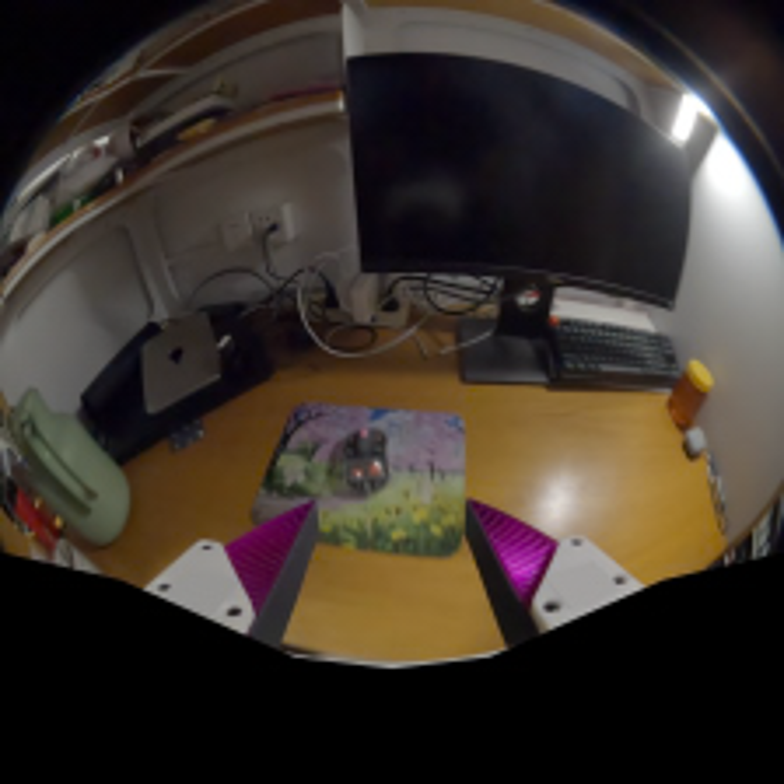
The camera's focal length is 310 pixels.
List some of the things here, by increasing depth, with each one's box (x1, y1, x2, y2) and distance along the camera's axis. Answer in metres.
colorful mouse pad: [252, 402, 466, 556]; 0.368 m
black computer mouse: [340, 427, 388, 497]; 0.371 m
black keyboard: [553, 318, 682, 388]; 0.459 m
white power outlet: [326, 273, 410, 329]; 0.542 m
white power outlet: [252, 203, 298, 245]; 0.546 m
white power outlet: [220, 214, 252, 252]; 0.564 m

